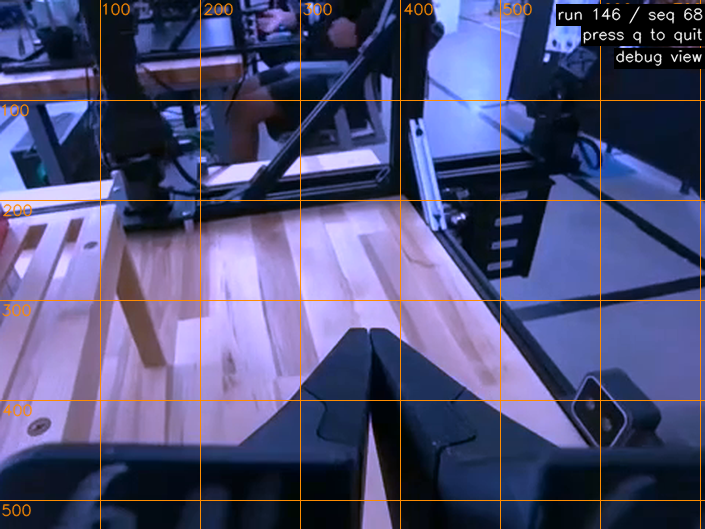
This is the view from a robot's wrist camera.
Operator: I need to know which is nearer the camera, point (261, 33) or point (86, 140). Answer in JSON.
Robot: {"value": "point (261, 33)"}
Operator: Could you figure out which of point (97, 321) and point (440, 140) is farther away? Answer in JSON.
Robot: {"value": "point (440, 140)"}
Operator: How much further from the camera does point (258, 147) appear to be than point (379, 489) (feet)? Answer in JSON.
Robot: {"value_ft": 5.2}
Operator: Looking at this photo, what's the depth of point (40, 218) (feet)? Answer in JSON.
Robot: {"value_ft": 1.1}
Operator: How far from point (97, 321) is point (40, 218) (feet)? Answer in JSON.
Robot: {"value_ft": 0.4}
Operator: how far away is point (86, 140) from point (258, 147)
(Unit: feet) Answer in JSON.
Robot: {"value_ft": 2.5}
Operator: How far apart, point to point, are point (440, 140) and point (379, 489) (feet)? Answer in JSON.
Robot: {"value_ft": 9.9}
